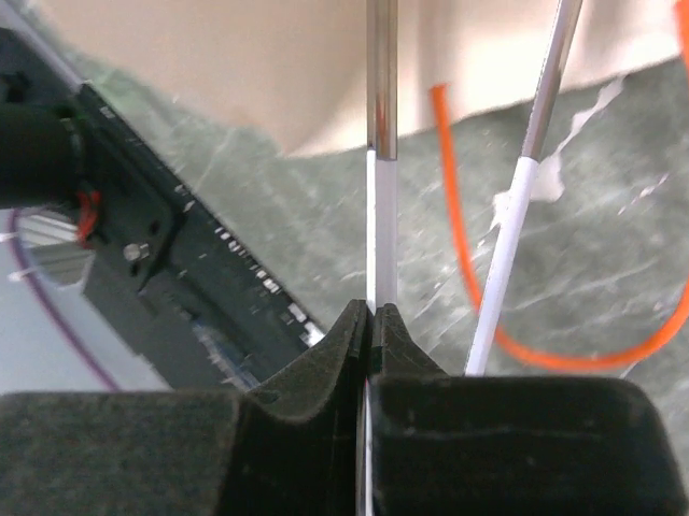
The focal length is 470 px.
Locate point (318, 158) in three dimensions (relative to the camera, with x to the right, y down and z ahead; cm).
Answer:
(-1.3, -5.0, 23.7)

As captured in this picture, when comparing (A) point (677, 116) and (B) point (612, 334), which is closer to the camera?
(A) point (677, 116)

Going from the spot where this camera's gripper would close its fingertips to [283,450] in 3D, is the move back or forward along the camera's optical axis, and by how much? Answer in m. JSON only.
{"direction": "back", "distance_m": 0.103}

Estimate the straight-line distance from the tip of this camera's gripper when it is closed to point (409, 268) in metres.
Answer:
0.08

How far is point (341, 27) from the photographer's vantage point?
0.696 feet

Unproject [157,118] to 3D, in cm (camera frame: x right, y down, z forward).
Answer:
(-11.0, -8.3, 28.9)

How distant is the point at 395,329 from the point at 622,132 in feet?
0.41

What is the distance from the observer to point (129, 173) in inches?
11.54

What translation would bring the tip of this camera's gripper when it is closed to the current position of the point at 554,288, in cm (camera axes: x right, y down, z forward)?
(7.9, -0.5, 3.9)

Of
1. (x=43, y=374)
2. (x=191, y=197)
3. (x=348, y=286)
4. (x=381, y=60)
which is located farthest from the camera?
(x=43, y=374)

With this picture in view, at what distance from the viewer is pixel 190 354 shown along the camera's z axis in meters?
0.30

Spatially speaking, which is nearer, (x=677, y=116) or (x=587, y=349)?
(x=677, y=116)

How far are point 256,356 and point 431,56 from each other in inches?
7.40

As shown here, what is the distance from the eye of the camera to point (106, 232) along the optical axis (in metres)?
0.32

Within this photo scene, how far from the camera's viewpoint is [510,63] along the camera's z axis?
18.2 cm

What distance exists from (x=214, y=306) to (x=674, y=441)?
243 millimetres

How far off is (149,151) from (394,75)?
0.21 m

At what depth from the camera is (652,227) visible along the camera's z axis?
0.543 ft

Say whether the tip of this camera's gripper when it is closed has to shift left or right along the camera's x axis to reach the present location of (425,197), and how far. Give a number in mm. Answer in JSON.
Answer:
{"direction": "right", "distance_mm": 27}

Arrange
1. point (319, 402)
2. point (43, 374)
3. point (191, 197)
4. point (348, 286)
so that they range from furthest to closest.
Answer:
point (43, 374) > point (191, 197) > point (348, 286) > point (319, 402)

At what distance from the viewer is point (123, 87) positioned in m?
0.30

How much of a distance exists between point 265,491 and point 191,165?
265mm

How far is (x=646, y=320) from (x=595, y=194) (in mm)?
54

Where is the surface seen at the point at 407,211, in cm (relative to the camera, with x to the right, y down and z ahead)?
(3.0, -2.2, 21.7)

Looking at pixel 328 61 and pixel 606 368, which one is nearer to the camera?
pixel 606 368

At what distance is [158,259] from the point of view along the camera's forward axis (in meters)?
0.30

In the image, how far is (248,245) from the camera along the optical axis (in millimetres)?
271
